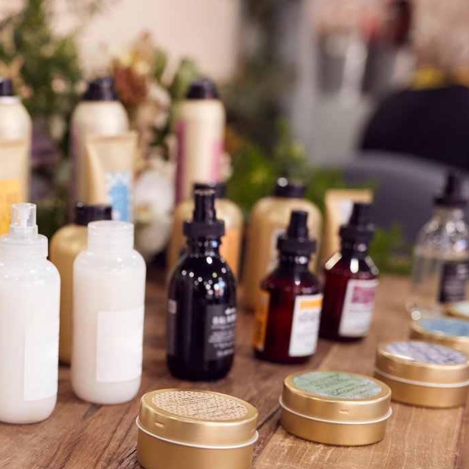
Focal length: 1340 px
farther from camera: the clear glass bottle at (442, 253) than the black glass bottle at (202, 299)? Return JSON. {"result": true}
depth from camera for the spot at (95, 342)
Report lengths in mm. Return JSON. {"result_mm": 1022}
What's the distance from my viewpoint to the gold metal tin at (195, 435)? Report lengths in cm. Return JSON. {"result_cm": 90.0}
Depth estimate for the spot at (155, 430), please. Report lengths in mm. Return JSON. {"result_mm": 914}
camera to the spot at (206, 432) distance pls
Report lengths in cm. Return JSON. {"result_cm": 89.8}
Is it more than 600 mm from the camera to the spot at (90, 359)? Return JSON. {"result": true}
